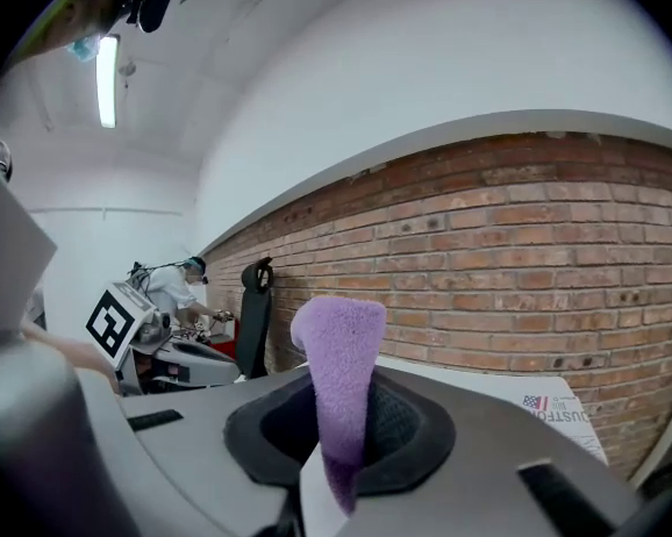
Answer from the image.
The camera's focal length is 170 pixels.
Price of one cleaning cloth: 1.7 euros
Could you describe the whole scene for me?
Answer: A fuzzy purple cloth is held up in the foreground, in front of a grey surface with a dark, rounded piece on it. Behind it is a brick wall with a white wall above, and a bright light hangs from the ceiling. On the left, a person in a white top is leaning over some equipment near a black-and-white square marker.
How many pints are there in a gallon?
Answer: Eight pints
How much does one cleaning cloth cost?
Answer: One cleaning cloth costs 1.7 euros.
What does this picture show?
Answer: It shows a wide-angle view of a gripper holding a purple cloth in a room with a brick wall, with a person at work in the background.
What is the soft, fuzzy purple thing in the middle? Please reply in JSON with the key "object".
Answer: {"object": "cloth"}
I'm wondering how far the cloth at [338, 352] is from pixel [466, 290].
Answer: 51.4 cm
